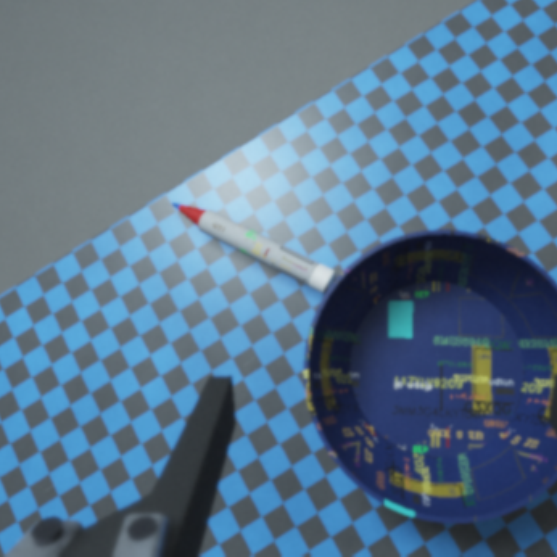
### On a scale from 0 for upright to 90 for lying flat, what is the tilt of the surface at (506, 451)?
About 30 degrees

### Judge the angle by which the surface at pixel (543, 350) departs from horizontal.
About 63 degrees

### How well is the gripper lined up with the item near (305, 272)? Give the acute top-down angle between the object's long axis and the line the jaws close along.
About 28 degrees

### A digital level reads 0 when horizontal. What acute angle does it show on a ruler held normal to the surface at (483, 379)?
About 90 degrees

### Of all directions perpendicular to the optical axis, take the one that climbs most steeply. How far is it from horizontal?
About 14 degrees

